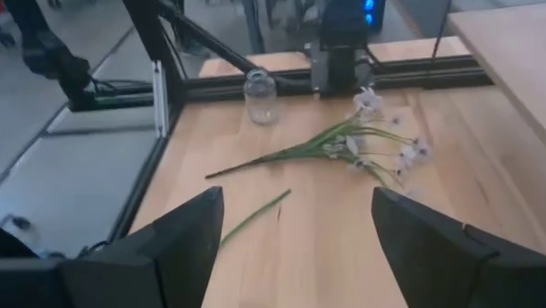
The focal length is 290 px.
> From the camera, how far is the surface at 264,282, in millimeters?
About 358 millimeters.
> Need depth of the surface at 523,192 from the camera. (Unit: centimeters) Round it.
About 39 centimeters.
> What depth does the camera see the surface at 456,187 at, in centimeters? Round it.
About 41 centimeters.
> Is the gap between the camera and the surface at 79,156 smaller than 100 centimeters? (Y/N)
N.
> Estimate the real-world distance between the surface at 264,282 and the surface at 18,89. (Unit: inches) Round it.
About 130 inches.
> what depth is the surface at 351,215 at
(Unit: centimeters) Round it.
About 41 centimeters.
